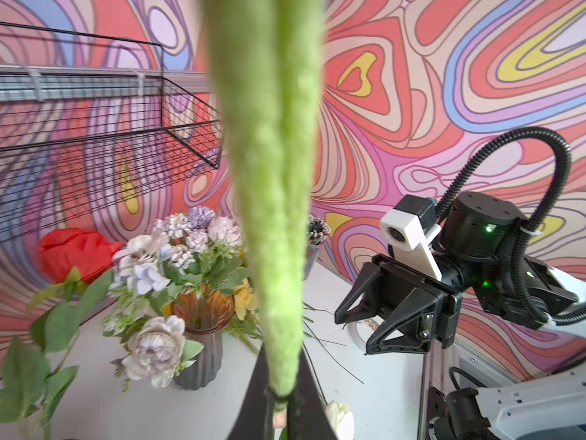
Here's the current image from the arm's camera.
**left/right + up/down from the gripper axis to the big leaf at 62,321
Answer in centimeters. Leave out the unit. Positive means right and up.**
[-20.6, -10.2]

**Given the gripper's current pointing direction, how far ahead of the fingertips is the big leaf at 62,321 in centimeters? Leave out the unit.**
10.5

